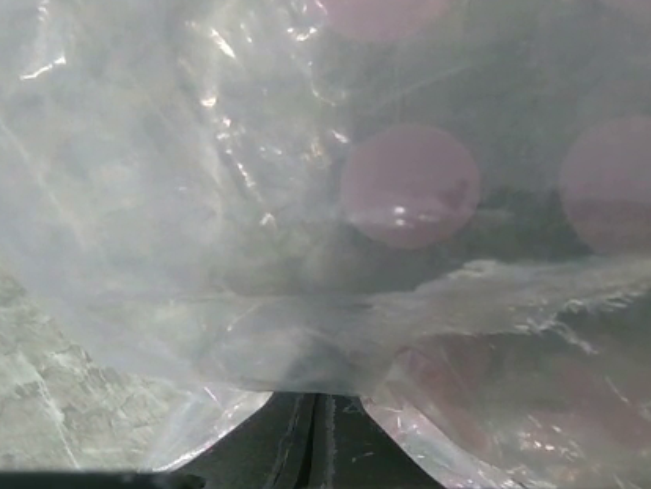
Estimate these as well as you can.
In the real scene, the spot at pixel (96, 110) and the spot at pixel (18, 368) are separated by 0.09 m, point to point.
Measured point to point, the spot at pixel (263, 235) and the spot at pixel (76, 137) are 0.04 m apart.
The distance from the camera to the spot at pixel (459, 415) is 0.15 m.
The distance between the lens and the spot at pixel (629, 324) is 0.13 m.
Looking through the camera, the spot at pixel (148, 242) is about 0.14 m away.
